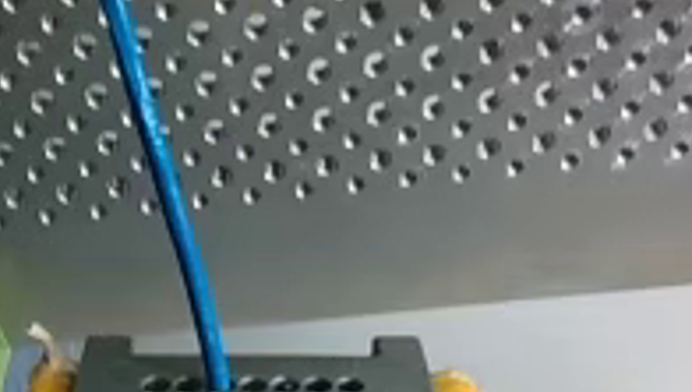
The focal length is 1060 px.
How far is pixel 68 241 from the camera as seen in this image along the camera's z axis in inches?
16.22

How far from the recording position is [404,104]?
391 mm

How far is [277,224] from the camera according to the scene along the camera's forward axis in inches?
16.40

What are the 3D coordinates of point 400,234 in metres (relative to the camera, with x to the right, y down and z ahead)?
(0.022, 0.015, 0.425)

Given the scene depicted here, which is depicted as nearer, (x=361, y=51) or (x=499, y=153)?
(x=361, y=51)

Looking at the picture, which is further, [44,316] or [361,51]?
[44,316]

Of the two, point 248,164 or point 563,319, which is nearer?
point 248,164

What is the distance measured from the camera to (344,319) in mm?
448

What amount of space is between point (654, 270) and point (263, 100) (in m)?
0.178

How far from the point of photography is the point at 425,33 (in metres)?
0.375

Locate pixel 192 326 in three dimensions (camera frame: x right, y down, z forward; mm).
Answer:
(-65, 55, 442)

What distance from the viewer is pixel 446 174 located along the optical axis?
0.410m

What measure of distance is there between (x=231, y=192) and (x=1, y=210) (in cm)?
8.9

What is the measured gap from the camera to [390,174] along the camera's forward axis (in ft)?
1.337

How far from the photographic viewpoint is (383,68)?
383 mm

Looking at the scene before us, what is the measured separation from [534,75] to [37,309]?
218 millimetres

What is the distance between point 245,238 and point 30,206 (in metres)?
0.085

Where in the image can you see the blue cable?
(139, 100)
